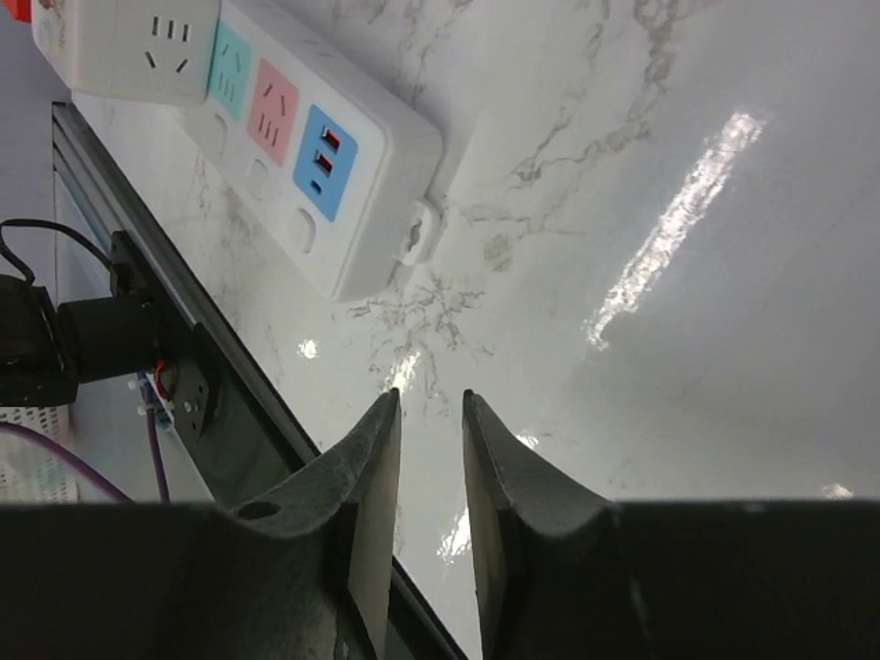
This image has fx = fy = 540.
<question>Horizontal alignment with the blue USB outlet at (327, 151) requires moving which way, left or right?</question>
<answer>Easy: left.</answer>
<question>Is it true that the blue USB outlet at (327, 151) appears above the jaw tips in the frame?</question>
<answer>Yes.</answer>
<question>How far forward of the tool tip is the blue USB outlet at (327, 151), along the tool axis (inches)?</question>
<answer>Something like 4.1 inches.</answer>
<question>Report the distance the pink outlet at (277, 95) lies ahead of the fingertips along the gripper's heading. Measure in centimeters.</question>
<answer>13.8 centimeters along the approach axis.</answer>
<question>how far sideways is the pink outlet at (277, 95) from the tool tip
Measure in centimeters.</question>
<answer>Best guess: 6.4 centimeters to the left.</answer>
